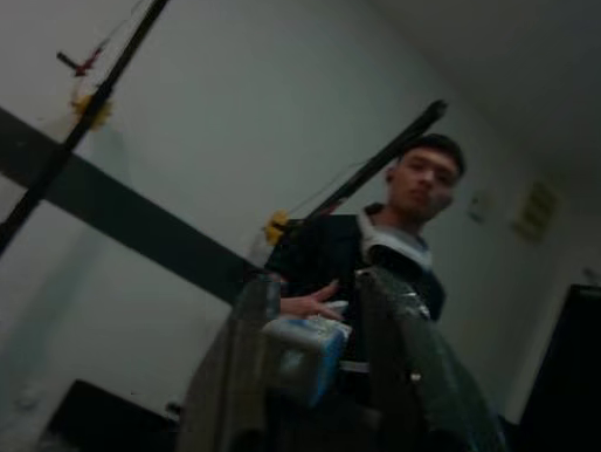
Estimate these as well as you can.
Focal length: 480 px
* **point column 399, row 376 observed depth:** 3.0 in
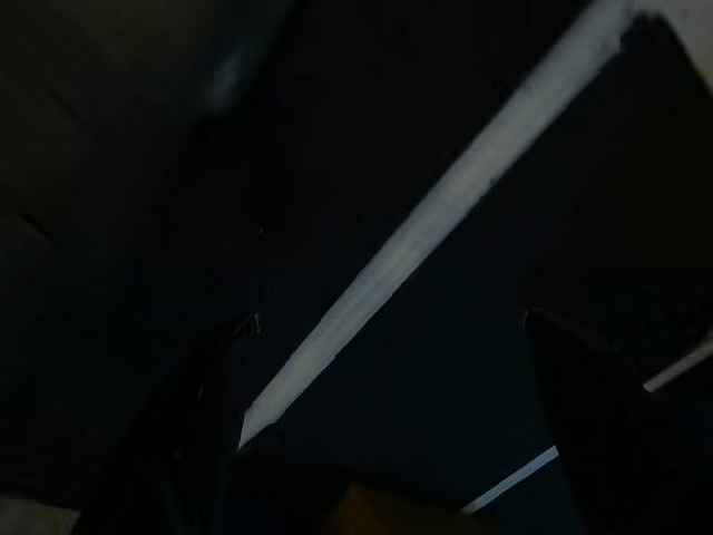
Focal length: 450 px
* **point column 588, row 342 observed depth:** 3.4 in
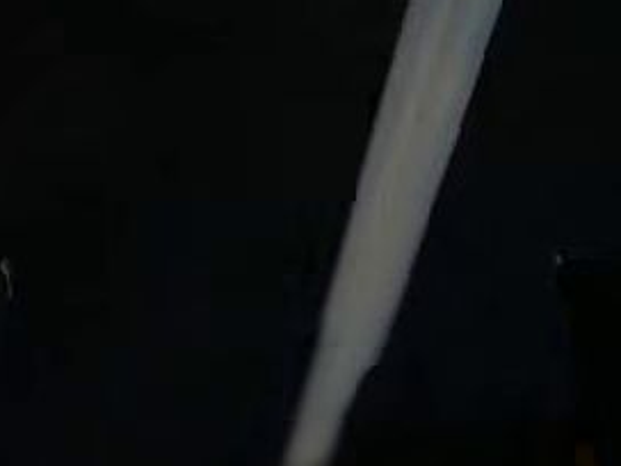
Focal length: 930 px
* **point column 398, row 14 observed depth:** 19.8 in
